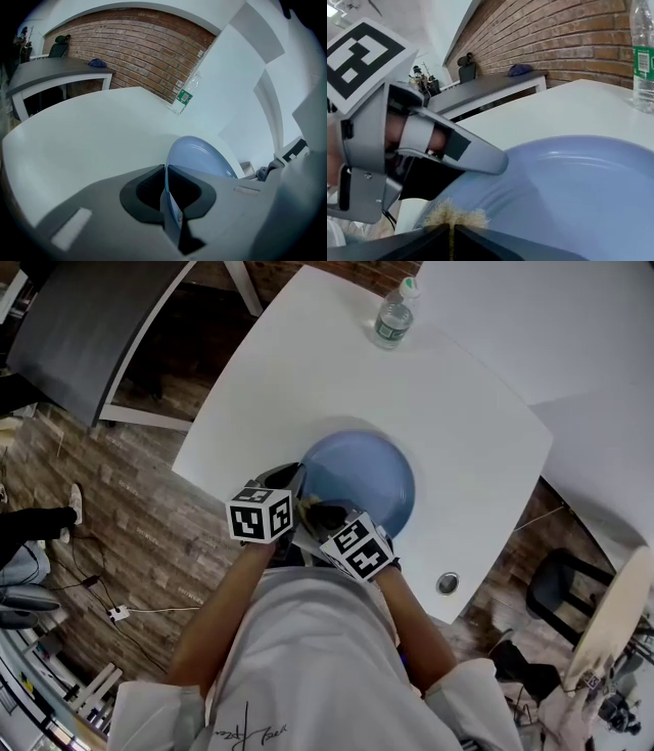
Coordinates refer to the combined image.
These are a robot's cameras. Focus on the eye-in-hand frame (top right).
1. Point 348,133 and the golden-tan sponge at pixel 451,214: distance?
106 millimetres
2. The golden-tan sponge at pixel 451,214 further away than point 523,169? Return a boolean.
false
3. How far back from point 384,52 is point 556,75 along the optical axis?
722 millimetres
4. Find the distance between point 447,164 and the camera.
111 millimetres
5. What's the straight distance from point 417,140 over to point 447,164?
34 millimetres
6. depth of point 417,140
101 millimetres
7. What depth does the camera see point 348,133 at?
67 millimetres
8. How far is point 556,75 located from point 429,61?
4589 millimetres
